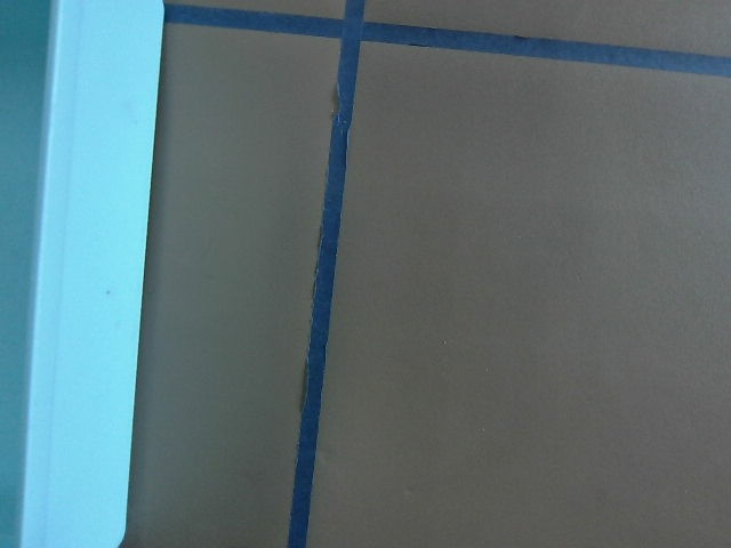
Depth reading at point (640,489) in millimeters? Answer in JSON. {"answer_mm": 294}
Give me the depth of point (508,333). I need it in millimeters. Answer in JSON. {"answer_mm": 292}
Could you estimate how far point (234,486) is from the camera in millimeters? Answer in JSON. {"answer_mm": 299}
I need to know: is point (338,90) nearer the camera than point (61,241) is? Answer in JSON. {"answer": false}
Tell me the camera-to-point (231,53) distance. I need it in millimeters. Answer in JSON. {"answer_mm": 289}
